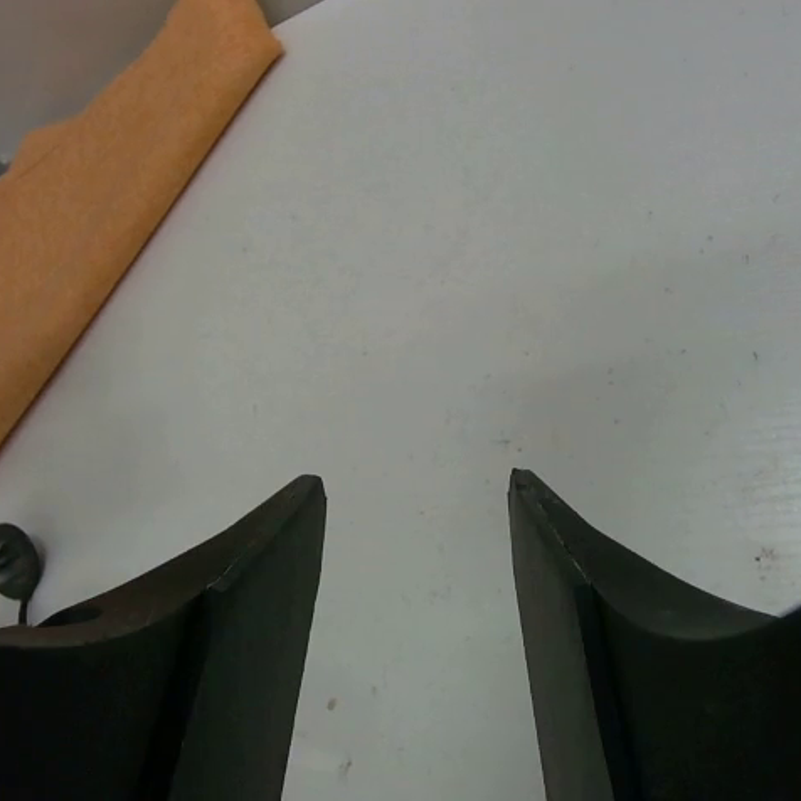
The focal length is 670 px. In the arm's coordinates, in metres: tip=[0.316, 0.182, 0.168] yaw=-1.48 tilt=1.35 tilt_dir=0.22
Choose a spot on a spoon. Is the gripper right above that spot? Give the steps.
Spoon: pixel (10, 557)
Going straight down, the gripper lands at: (612, 584)
Gap right in the picture ≈ -0.395 m
Gap up in the picture ≈ 0.051 m
Picture right, in the arm's axes = (cos(yaw), sin(yaw)) = (cos(-1.48), sin(-1.48)) = (0.091, -0.996)
Picture up, in the arm's axes = (-sin(yaw), cos(yaw)) = (0.996, 0.091)
Move = gap right · picture right + gap up · picture up = -0.395 · (0.091, -0.996) + 0.051 · (0.996, 0.091) = (0.015, 0.398) m
Target = tip + move = (0.316, 0.182) + (0.015, 0.398) = (0.331, 0.580) m
Distance to move = √(0.015² + 0.398²) = 0.398 m
Lined up (within 0.02 m)? 0.398 ≥ 0.02, so no
